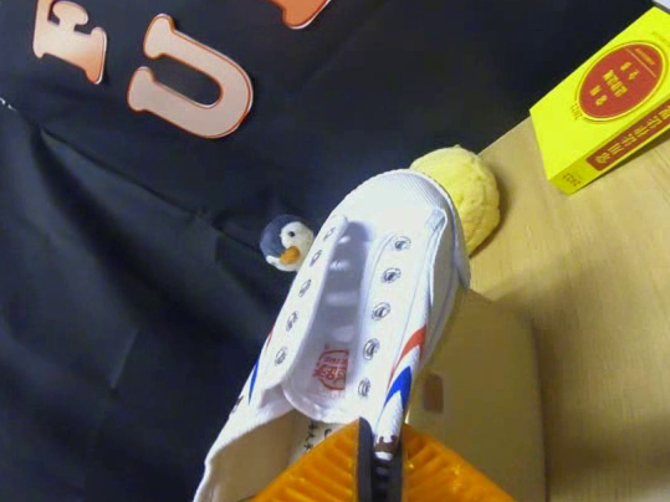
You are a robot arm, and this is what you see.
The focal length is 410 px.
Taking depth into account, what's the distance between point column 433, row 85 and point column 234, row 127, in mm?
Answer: ~432 mm
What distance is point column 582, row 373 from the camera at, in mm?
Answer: ~284 mm
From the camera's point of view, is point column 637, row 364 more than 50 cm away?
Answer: no
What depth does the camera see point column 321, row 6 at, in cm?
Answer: ~55.4 cm
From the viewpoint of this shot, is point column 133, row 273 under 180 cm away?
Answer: yes
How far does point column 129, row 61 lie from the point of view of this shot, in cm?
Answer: ~72.4 cm
